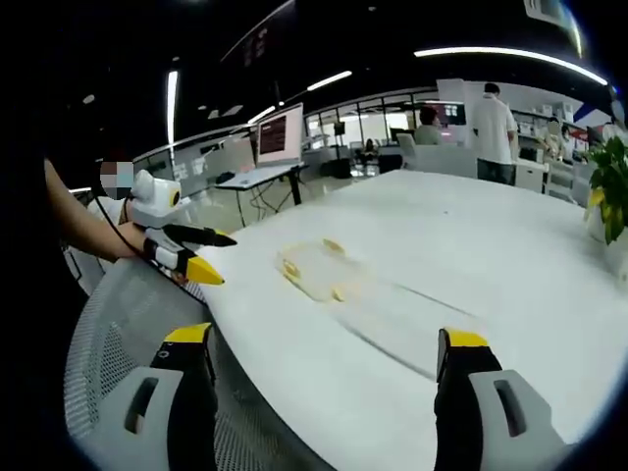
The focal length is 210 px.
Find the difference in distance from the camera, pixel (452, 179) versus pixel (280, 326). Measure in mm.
592

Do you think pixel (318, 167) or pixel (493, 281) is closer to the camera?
pixel (493, 281)

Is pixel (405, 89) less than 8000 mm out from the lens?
yes

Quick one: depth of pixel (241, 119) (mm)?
5072

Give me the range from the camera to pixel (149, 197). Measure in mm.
207

